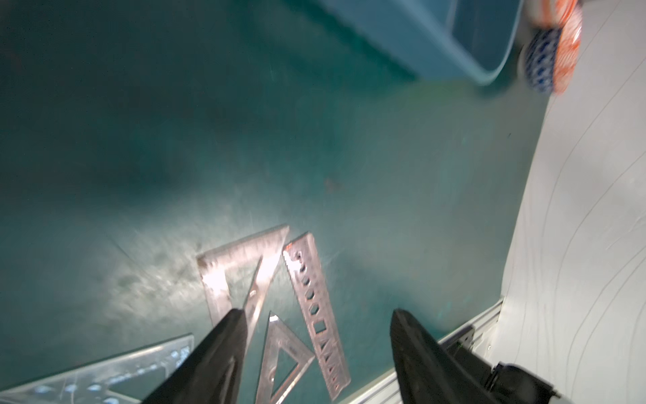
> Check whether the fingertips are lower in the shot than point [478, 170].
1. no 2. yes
2
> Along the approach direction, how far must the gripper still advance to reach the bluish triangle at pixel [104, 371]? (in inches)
0.5 inches
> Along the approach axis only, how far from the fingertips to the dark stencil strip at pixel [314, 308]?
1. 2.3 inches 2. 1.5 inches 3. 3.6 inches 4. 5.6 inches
3
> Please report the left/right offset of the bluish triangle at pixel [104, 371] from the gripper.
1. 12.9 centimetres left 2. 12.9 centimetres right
1
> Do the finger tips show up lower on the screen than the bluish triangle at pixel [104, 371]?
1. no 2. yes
1
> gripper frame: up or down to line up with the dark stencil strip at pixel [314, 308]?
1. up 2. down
2
